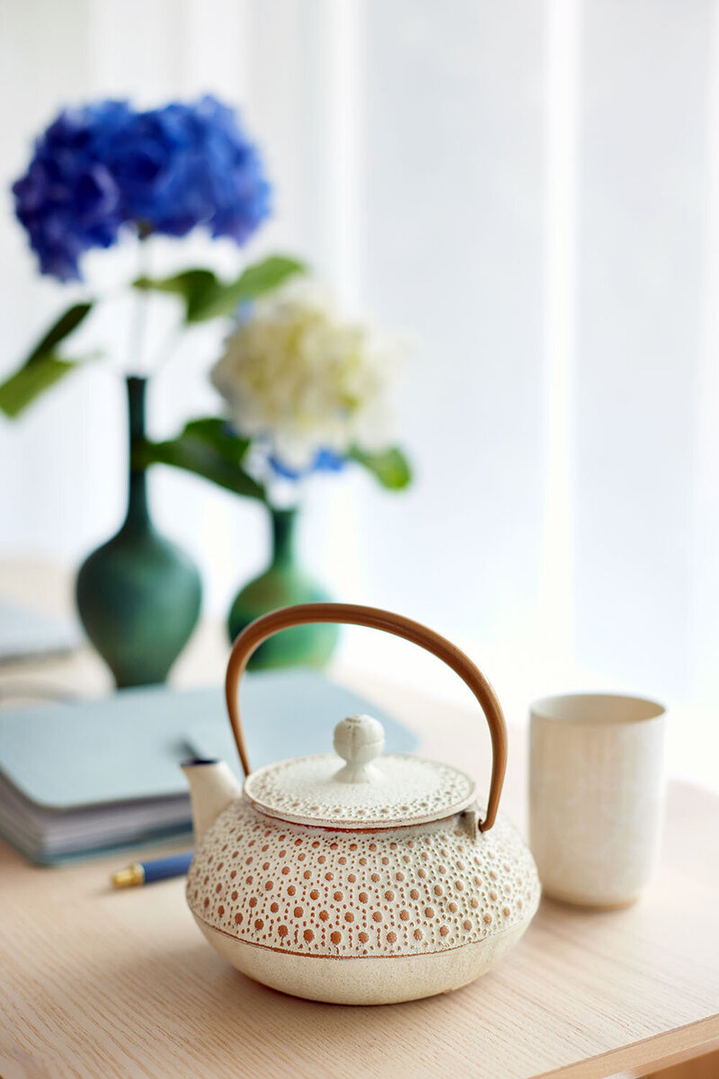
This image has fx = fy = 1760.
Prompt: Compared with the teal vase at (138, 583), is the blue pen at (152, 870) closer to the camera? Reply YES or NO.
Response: YES

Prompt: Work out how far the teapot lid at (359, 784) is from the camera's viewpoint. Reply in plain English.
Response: The teapot lid at (359, 784) lies at roughly 80.5 cm from the camera.

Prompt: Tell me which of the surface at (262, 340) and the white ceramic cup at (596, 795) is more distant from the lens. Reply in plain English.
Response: Of the surface at (262, 340) and the white ceramic cup at (596, 795), the camera is farther from the surface at (262, 340).

